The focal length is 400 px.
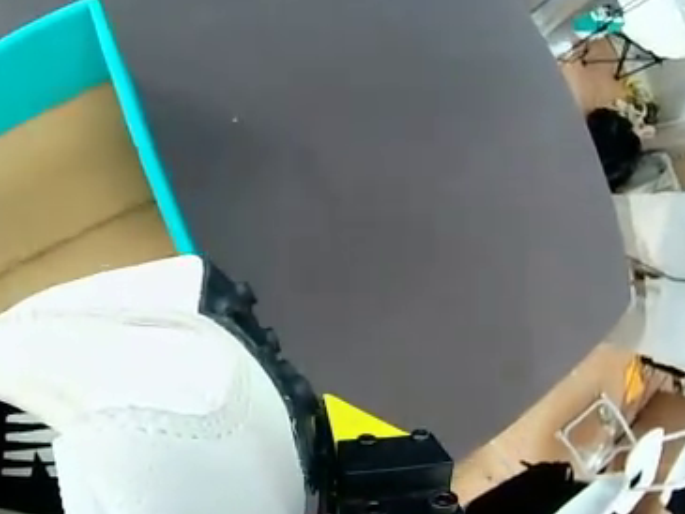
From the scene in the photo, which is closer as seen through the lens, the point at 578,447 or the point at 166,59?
the point at 166,59

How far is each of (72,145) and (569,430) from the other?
6.845ft

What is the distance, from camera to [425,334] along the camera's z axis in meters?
0.448

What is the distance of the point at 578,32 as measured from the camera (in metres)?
1.037

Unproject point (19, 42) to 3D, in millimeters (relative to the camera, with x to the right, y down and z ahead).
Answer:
(-243, -169, 196)

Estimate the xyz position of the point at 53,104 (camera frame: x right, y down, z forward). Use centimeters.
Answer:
(-29.5, -16.1, 30.9)

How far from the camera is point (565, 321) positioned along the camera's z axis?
0.534 meters

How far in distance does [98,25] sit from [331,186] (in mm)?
276

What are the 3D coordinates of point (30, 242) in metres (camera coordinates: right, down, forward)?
(-0.305, -0.012, 0.304)

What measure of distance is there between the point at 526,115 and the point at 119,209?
549mm

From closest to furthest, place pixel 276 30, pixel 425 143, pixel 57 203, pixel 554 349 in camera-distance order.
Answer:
pixel 57 203 < pixel 276 30 < pixel 425 143 < pixel 554 349

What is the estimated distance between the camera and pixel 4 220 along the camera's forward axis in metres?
0.293

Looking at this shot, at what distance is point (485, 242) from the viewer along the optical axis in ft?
1.574

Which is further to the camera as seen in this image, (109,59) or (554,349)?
(554,349)

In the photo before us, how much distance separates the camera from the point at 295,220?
1.315 feet

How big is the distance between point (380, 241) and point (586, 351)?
0.424m

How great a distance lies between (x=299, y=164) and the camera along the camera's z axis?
404mm

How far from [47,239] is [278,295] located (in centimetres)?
24.3

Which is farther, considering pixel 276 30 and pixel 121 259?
pixel 276 30

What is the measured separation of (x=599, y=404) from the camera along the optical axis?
1648mm

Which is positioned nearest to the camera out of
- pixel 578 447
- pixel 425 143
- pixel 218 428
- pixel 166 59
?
pixel 218 428

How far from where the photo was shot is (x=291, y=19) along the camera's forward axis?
40.6cm

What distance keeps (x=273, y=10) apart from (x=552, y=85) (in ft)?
1.500
